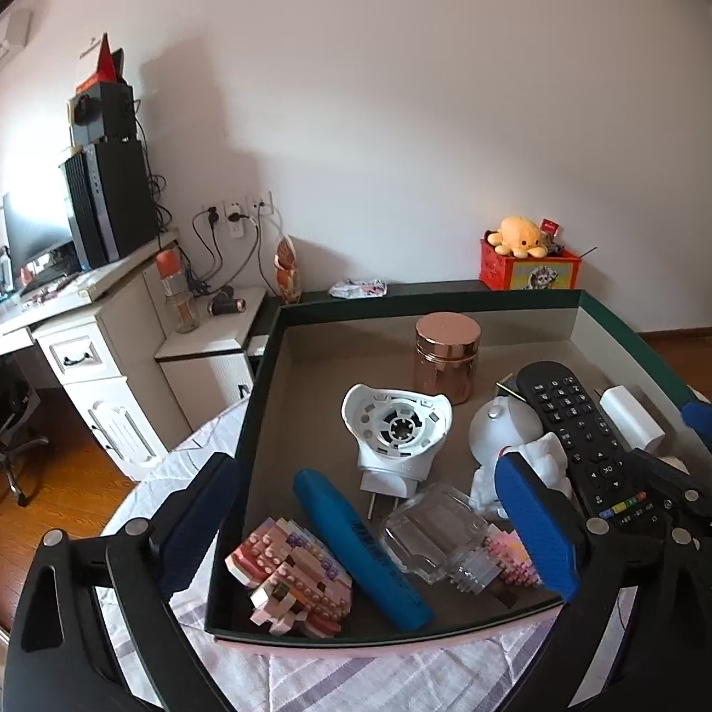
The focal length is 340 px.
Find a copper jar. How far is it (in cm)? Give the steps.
Location: (449, 337)
Opposite edges: (415, 353), (474, 361)
Size in pixels = √((474 − 415)² + (361 − 353)²) = 60 px
True size ≈ 4.1 cm
Depth = focal length × true size / size in pixels = 340 × 4.1 / 60 = 23.2 cm
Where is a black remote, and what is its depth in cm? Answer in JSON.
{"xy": [607, 491], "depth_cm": 13.0}
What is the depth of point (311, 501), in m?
0.15
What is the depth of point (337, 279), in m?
1.19
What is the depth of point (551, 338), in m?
0.29
